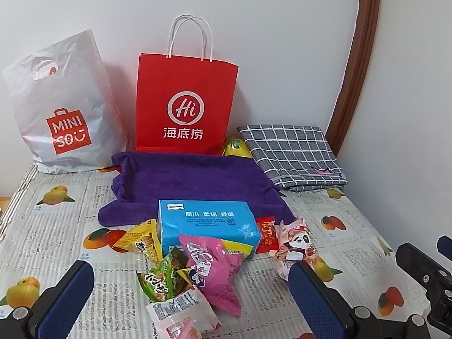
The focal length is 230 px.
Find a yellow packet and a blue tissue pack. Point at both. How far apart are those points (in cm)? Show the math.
Yellow packet: pixel (142, 238), depth ~ 32.7 cm
Blue tissue pack: pixel (230, 221), depth ~ 35.9 cm
Offset across the image ~ 13.4 cm
Depth offset = 35.9 - 32.7 = 3.2 cm
Distance = sqrt(offset across the image**2 + depth offset**2) = sqrt(13.4**2 + 3.2**2) = 13.8 cm
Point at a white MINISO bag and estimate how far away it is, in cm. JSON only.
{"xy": [66, 111], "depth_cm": 41.5}
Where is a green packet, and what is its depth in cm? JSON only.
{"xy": [161, 284], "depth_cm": 28.9}
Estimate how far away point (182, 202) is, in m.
0.38
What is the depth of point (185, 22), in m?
0.47
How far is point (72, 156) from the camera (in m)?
0.48
